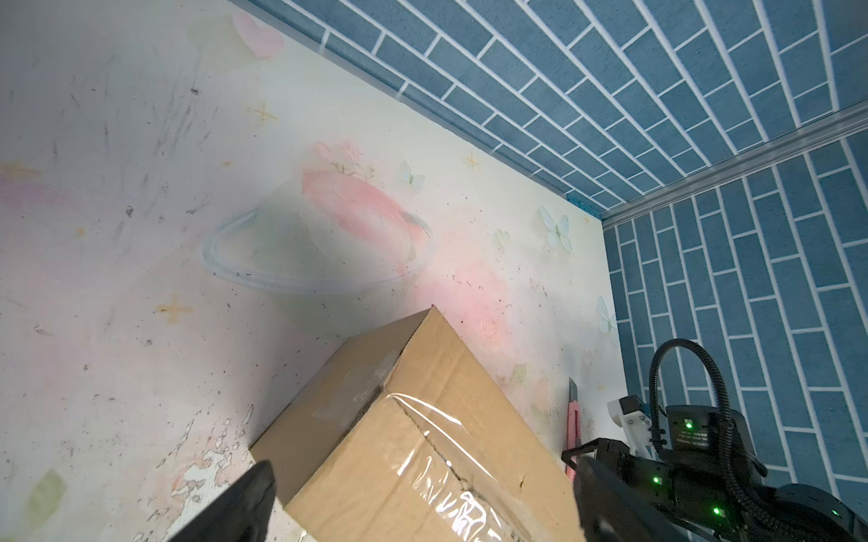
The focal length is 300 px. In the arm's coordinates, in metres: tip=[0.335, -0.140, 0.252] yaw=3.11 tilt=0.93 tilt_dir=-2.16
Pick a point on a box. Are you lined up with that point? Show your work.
Box: at (402, 450)
Spot straight below the gripper: (329, 442)
Offset right in the picture ≈ 0.039 m
Offset up in the picture ≈ -0.007 m
Picture right, in the arm's axes = (cos(yaw), sin(yaw)) = (cos(3.11), sin(3.11)) = (-1.000, 0.032)
Picture up, in the arm's axes = (-sin(yaw), cos(yaw)) = (-0.032, -1.000)
Move = offset right × picture right + offset up × picture up = 0.039 × (-1.000, 0.032) + (-0.007) × (-0.032, -1.000) = (-0.039, 0.008) m
New position = tip + move = (0.335, -0.140) + (-0.039, 0.008) = (0.296, -0.132) m
Length of the move = √((-0.039)² + 0.008²) = 0.040 m
Lined up (within 0.02 m)? 0.040 ≥ 0.02, so no
